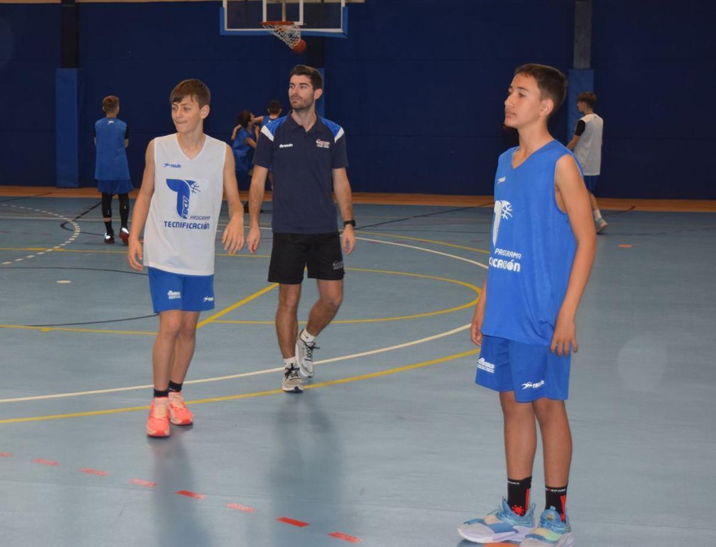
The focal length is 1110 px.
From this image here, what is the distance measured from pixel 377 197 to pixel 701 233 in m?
7.27

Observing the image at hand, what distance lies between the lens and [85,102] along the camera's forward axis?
22.2 metres

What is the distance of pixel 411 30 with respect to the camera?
68.8 ft

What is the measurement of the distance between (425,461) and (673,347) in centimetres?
324

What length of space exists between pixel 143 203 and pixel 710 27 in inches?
656

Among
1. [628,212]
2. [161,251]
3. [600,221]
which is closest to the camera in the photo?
[161,251]

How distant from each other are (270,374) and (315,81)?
1836 millimetres

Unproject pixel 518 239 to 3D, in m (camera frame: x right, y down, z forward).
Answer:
(0.59, -0.12, 4.06)

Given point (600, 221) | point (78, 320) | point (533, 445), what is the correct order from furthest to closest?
point (600, 221) → point (78, 320) → point (533, 445)

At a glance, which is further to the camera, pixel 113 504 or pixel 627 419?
pixel 627 419

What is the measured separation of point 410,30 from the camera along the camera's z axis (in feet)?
68.8

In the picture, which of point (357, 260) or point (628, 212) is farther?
point (628, 212)

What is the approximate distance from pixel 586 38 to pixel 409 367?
14.3m

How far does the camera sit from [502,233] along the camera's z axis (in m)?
4.13

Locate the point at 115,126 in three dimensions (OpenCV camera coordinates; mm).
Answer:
(-2885, -1749, 13172)

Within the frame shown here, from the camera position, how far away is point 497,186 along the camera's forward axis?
4.23 m

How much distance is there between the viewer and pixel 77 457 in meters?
5.11

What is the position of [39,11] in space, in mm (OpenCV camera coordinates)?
(-6362, -5231, 22094)

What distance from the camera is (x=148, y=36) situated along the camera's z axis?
71.7 feet

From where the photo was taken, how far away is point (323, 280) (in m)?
6.65

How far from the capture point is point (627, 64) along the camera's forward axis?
20.3 meters

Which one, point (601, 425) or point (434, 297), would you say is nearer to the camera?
point (601, 425)

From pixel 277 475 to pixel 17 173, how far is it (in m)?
19.0
